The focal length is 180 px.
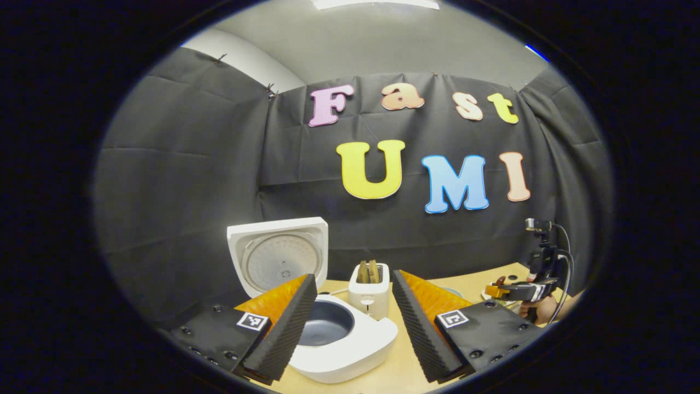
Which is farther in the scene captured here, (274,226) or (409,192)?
(409,192)

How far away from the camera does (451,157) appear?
77.1 centimetres

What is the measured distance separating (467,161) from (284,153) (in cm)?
104.0

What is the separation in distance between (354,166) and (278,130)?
60.3cm

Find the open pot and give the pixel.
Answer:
(327,330)

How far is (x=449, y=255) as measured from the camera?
2.501 ft

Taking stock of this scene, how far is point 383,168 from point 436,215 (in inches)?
15.05

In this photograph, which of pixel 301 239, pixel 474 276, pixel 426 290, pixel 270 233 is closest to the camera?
pixel 426 290

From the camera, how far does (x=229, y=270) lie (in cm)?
67.5

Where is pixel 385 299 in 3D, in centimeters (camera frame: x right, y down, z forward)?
(11.6, 38.7, 49.5)

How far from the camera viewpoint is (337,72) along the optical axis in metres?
1.938

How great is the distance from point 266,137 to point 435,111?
1.070 m

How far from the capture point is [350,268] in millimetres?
886

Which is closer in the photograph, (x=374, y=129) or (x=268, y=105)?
(x=374, y=129)

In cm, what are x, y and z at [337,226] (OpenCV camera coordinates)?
(-7.2, 16.6, 89.7)

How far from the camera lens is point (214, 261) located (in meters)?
0.598

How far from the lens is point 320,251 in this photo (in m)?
0.462

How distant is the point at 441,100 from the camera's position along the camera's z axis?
0.767m
